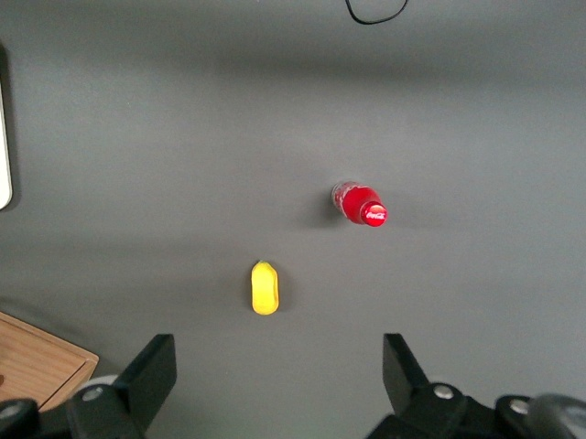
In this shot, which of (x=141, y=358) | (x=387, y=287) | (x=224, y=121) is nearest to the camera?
(x=141, y=358)

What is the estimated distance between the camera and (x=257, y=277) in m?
0.57

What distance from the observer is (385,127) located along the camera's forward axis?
1.926 feet

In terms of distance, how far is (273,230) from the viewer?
0.61m

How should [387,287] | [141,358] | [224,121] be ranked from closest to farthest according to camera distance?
1. [141,358]
2. [224,121]
3. [387,287]

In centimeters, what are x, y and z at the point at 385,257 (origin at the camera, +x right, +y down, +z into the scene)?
(14.9, 7.0, 62.5)

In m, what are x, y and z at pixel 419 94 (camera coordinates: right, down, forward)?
(0.193, -0.195, 0.581)

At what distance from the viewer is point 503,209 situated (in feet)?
2.04

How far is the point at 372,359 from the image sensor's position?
2.194 feet

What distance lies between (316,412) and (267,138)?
0.51 metres

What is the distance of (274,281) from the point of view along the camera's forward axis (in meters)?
0.58

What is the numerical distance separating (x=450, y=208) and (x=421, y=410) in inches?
22.33

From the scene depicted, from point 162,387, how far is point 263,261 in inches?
19.01

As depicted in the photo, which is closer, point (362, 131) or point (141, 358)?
point (141, 358)

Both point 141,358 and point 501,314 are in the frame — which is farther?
point 501,314

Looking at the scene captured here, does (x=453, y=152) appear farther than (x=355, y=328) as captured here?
No

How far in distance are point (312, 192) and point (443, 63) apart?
0.29m

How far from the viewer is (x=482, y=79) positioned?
1.905ft

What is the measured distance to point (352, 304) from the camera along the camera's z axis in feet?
2.10

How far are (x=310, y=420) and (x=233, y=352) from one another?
0.20 meters

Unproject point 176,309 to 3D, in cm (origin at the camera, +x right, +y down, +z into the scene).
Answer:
(-21.1, 16.0, 62.8)

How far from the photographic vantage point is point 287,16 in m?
0.55

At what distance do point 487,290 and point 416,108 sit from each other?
1.136 ft
